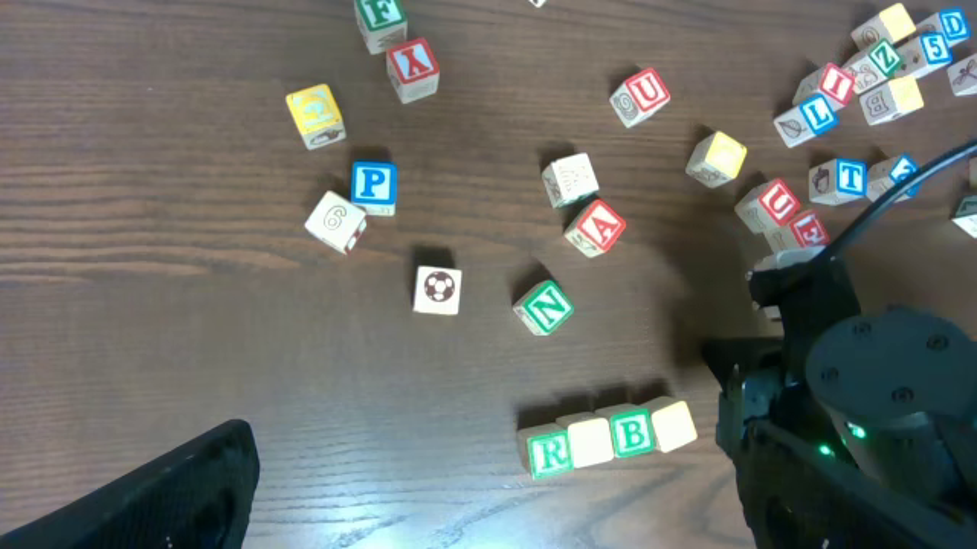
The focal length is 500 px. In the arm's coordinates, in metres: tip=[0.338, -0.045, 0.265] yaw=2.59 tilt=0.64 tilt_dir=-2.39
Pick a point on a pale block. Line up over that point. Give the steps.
Pale block: pixel (588, 427)
Going straight down, the gripper lands at: (414, 379)
Gap right in the image ~ 0.120 m
Gap up in the image ~ -0.031 m
Image right, in the arm's axes = (cos(yaw), sin(yaw)) = (cos(2.59), sin(2.59)) = (-0.852, 0.524)
Image up, in the arm's axes = (-sin(yaw), cos(yaw)) = (-0.524, -0.852)
Move = gap right * image right + gap up * image up = 0.120 * (-0.852, 0.524) + (-0.031) * (-0.524, -0.852) = (-0.086, 0.089) m
New position = tip + move = (0.338, -0.045) + (-0.086, 0.089) = (0.252, 0.044) m
Length of the move = sqrt((-0.086)**2 + 0.089**2) = 0.124 m
Lined up before the move (within 0.02 m)? 0.124 >= 0.02, so no
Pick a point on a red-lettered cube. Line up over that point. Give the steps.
Red-lettered cube: pixel (599, 226)
Going straight down, the gripper lands at: (414, 379)
Gap right in the image ~ 0.129 m
Gap up in the image ~ 0.113 m
Image right, in the arm's axes = (cos(yaw), sin(yaw)) = (cos(2.59), sin(2.59)) = (-0.852, 0.524)
Image up, in the arm's axes = (-sin(yaw), cos(yaw)) = (-0.524, -0.852)
Move = gap right * image right + gap up * image up = 0.129 * (-0.852, 0.524) + 0.113 * (-0.524, -0.852) = (-0.169, -0.029) m
New position = tip + move = (0.338, -0.045) + (-0.169, -0.029) = (0.169, -0.074) m
Length of the move = sqrt((-0.169)**2 + (-0.029)**2) = 0.171 m
Lined up before the move (within 0.02 m)? 0.171 >= 0.02, so no
